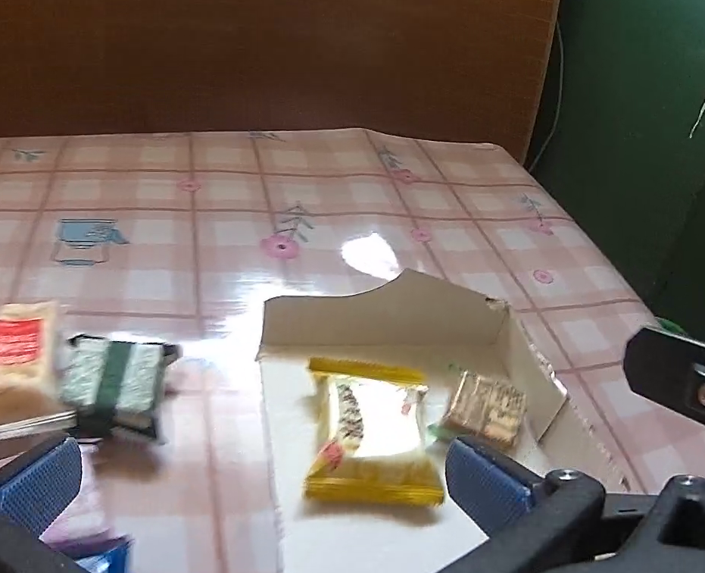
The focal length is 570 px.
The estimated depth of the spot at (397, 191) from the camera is 57.5 centimetres.
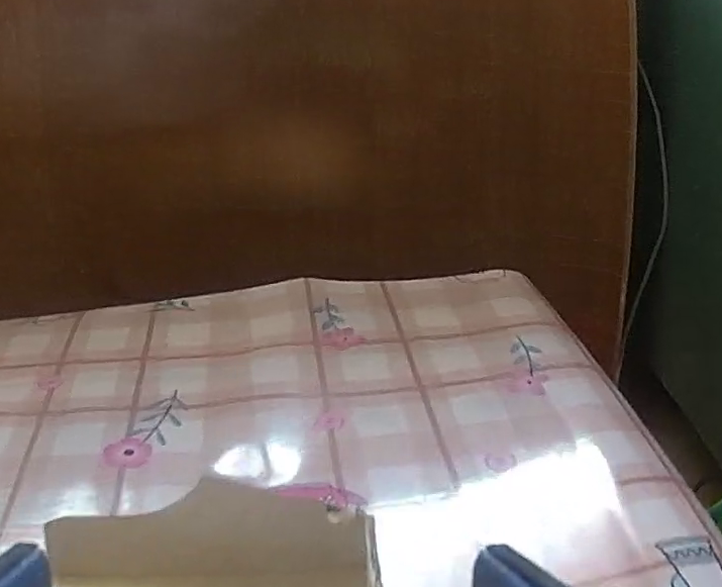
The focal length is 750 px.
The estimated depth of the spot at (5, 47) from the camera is 87.1 centimetres.
